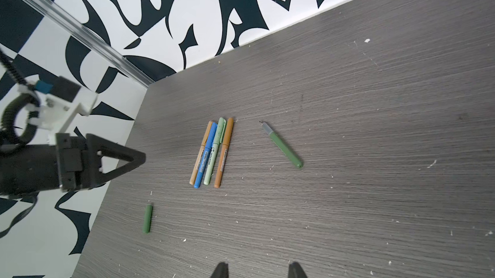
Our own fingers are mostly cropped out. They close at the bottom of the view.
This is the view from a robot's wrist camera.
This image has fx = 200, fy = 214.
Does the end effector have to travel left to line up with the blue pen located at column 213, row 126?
Yes.
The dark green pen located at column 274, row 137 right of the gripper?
Yes.
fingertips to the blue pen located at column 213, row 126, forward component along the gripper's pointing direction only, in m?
Approx. 0.357m.
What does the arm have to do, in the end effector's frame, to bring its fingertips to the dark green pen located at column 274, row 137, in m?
0.030m right; 0.034m down; 0.255m forward.
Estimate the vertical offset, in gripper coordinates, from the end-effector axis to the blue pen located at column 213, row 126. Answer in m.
0.049m down.
